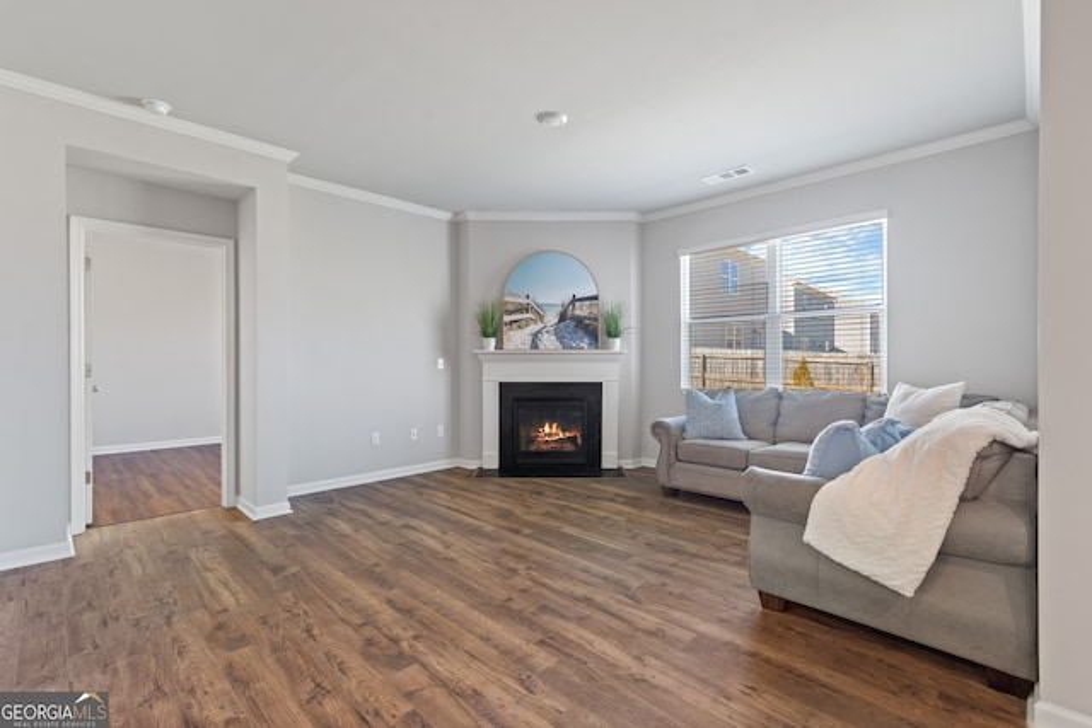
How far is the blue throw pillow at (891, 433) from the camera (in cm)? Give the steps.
Edge pixels: (877, 452), (915, 427)
Physical span ≈ 20.9 cm
Apparent span = √((915 − 877)² + (452 − 427)²) = 45 px
Focal length ≈ 520 px
Distance from the camera = focal length × physical span / apparent span = 520 × 20.9 / 45 = 241.5 cm
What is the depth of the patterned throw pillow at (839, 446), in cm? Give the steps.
Edge pixels: (802, 473), (864, 433)
Physical span ≈ 31.8 cm
Apparent span = √((864 − 802)² + (473 − 433)²) = 74 px
Distance from the camera = focal length × physical span / apparent span = 520 × 31.8 / 74 = 223.5 cm
